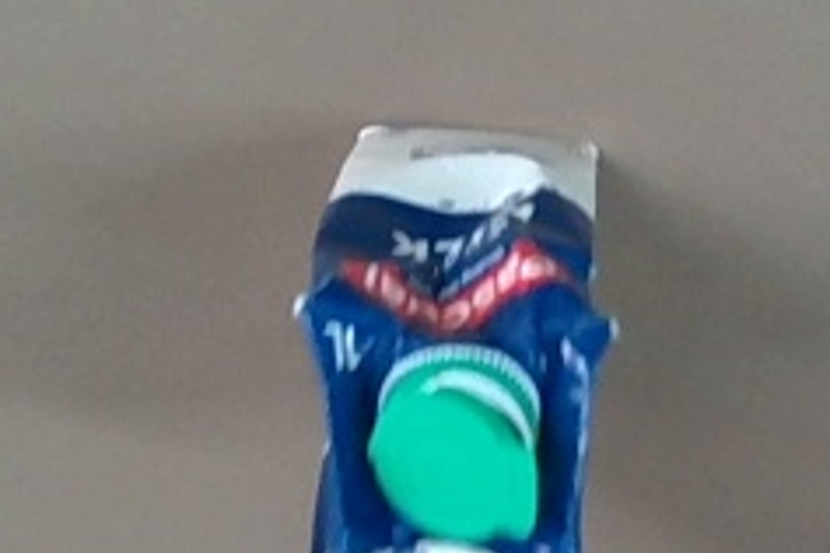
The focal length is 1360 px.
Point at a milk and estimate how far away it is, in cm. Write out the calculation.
Location: (457, 449)
Edge pixels: (326, 396), (588, 408)
Apparent size = sqrt((588 - 326)**2 + (408 - 396)**2) = 262 px
Physical size ~ 5.1 cm
Distance from the camera = focal length * physical size / apparent size = 1360 * 5.1 / 262 = 26.5 cm
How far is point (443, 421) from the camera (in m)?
0.24
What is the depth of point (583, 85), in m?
0.42
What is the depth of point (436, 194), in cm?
32.6
